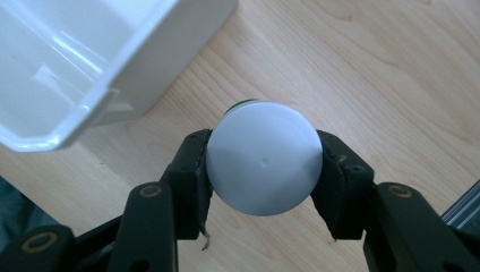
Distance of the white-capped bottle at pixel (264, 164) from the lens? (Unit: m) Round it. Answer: 0.08
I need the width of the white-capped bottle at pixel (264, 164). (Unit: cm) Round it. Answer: 4
